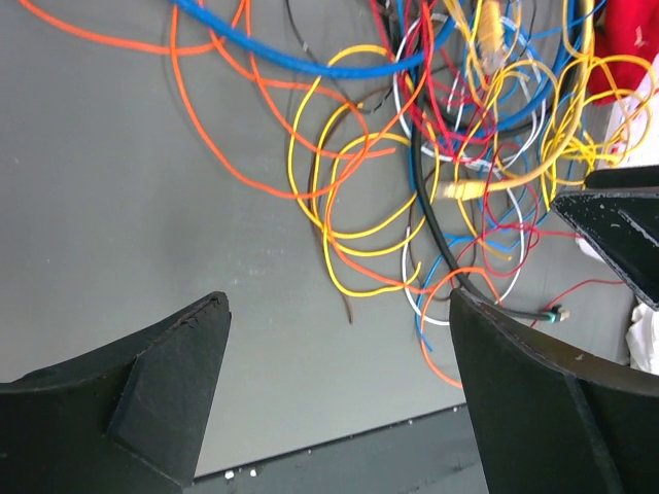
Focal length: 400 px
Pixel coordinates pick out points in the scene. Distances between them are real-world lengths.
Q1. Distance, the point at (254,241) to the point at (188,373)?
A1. Approximately 0.123 m.

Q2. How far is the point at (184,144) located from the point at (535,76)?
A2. Approximately 0.289 m.

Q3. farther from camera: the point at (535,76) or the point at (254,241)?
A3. The point at (535,76).

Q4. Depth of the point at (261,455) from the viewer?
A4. Approximately 0.252 m.

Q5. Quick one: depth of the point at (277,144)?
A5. Approximately 0.224 m.

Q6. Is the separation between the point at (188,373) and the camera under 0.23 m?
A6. Yes.

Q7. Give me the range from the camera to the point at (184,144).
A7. Approximately 0.198 m.

